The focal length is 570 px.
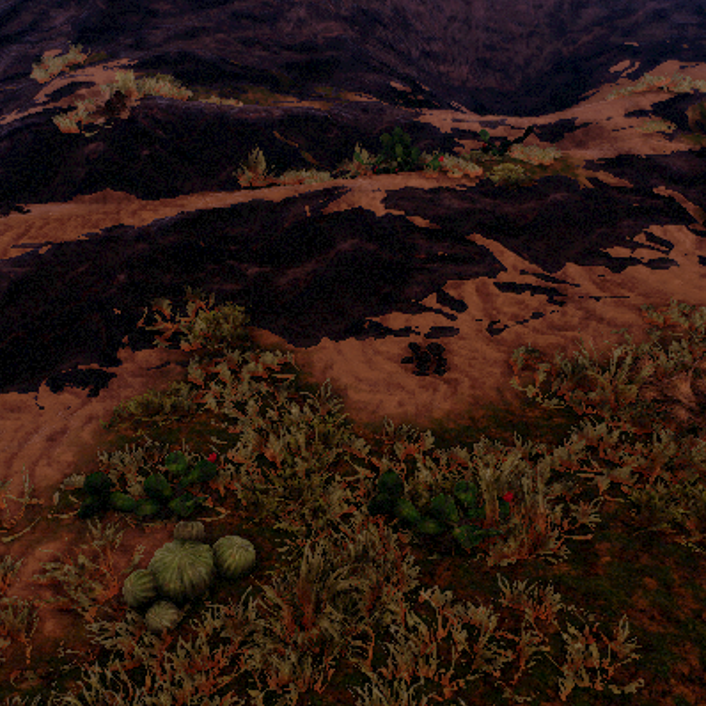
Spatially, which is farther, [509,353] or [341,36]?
[341,36]

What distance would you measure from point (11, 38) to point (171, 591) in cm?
1339

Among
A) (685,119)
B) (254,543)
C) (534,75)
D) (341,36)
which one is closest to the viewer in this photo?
(254,543)

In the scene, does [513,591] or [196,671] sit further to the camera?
[513,591]

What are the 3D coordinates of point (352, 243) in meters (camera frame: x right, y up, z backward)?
(-0.02, 1.16, -6.22)

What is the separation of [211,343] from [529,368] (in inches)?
113

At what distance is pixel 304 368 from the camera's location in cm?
499

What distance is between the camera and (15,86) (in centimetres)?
1064

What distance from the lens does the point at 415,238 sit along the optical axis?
639 centimetres

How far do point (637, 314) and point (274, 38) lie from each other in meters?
9.40

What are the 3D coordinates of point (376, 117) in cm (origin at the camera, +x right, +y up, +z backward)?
(39, 397, -988)

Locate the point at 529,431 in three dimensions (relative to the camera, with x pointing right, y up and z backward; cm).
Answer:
(129, -59, -419)

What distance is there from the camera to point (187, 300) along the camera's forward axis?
18.8 feet

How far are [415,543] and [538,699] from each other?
1067mm

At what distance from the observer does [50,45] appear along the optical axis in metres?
11.4

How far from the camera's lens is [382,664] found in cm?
239

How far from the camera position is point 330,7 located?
496 inches

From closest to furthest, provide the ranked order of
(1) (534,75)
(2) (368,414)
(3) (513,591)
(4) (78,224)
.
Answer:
(3) (513,591)
(2) (368,414)
(4) (78,224)
(1) (534,75)

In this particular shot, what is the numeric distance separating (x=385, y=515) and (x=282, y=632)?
101 centimetres

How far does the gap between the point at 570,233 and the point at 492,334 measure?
7.59ft

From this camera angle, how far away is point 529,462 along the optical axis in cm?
381

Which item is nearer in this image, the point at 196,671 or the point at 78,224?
the point at 196,671

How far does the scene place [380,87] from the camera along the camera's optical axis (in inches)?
443
